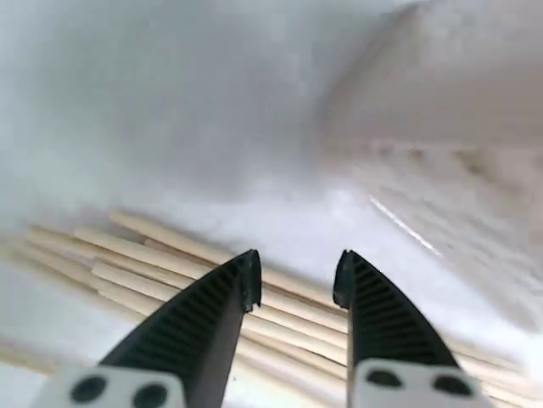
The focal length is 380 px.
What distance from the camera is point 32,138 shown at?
0.159 m

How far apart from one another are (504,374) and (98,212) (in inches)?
8.10

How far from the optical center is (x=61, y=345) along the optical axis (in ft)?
0.574

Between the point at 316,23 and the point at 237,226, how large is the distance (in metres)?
0.091

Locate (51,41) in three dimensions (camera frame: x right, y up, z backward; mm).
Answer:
(-85, 62, -153)

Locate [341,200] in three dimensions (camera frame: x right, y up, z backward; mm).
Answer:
(33, -1, -171)

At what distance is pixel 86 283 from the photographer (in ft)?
0.560

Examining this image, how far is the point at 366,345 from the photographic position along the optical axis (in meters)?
0.088

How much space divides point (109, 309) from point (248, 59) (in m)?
0.125

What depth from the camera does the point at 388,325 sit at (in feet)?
0.310

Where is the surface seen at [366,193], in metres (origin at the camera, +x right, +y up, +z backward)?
(0.044, 0.002, -0.172)

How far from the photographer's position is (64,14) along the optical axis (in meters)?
0.152

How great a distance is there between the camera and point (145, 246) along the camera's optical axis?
16.8 cm

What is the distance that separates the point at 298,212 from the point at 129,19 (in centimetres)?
10.4

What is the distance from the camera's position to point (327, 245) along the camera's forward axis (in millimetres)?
174

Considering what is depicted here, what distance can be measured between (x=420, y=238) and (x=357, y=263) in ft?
0.214

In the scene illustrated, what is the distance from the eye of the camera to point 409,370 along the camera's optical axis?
0.079m

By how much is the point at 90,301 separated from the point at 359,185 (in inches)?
5.12
